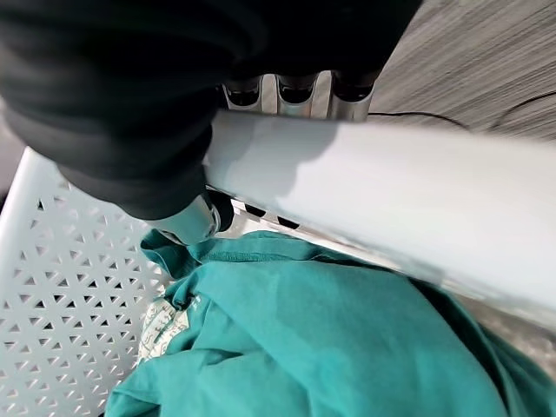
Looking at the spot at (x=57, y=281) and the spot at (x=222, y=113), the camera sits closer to the spot at (x=222, y=113).
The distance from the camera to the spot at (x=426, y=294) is 108 millimetres.
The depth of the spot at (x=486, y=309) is 99 millimetres.
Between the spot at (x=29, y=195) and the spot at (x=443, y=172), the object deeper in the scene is the spot at (x=29, y=195).
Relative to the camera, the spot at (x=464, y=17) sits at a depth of 686 millimetres.
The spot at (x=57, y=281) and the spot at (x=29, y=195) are 57 millimetres apart.
